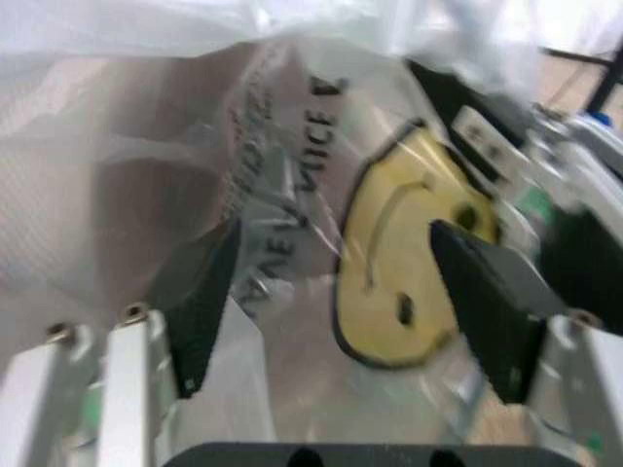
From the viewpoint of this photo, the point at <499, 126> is 5.5 inches away.
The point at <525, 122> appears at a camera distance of 5.5 inches.
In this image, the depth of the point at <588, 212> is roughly 4.7 inches.
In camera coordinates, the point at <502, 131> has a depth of 5.5 inches.
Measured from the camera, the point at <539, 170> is 5.1 inches away.
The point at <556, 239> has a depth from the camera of 5.1 inches.
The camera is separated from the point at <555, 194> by 5.0 inches.
